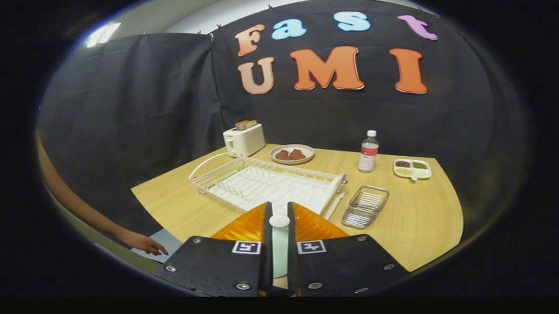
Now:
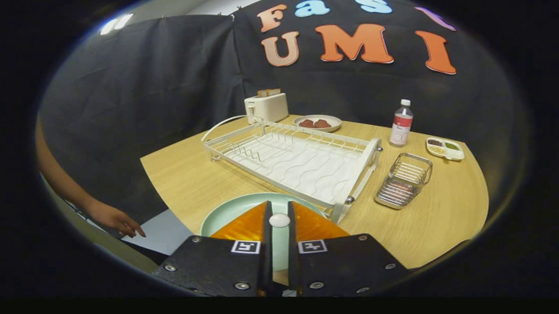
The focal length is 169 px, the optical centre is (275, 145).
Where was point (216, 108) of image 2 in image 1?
[196, 137]
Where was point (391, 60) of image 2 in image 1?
[361, 85]
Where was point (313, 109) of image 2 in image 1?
[288, 139]
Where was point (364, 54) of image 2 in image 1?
[335, 81]
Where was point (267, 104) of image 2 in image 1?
[245, 137]
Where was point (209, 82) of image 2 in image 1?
[188, 110]
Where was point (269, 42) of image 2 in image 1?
[245, 67]
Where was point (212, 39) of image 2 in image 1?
[191, 62]
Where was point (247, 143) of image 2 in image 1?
[229, 177]
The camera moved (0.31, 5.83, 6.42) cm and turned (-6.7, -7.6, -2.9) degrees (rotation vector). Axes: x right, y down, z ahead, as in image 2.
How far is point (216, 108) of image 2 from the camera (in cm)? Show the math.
Same point in image 1: (196, 137)
Lens distortion: too large to triangulate
Estimated depth ≈ 115.9 cm
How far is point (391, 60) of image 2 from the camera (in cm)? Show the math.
Same point in image 1: (361, 85)
Lens distortion: too large to triangulate
Estimated depth ≈ 49.8 cm
